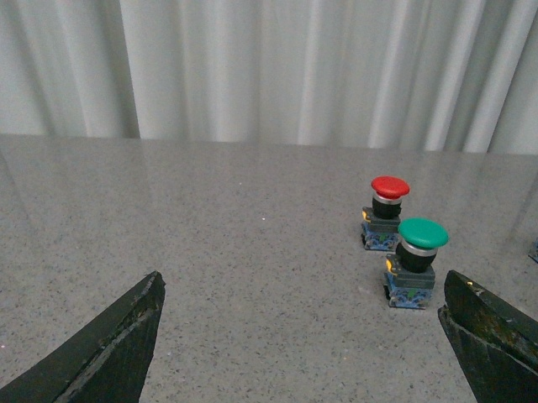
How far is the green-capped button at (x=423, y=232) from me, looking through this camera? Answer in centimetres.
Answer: Roughly 27 centimeters from the viewpoint.
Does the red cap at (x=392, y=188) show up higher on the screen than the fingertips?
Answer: Yes.
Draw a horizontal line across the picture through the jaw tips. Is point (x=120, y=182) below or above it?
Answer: Point (x=120, y=182) appears above the jaw tips in the picture.
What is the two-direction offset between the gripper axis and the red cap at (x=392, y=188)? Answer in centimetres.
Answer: The in-plane displacement from the gripper axis to the red cap at (x=392, y=188) amounts to 12 centimeters to the right and 8 centimeters down.
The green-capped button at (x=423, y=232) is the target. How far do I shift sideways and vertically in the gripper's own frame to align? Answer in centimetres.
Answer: Move the gripper 11 centimeters to the right and 8 centimeters down.
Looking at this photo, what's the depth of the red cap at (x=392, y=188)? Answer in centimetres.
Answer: 34 centimeters.
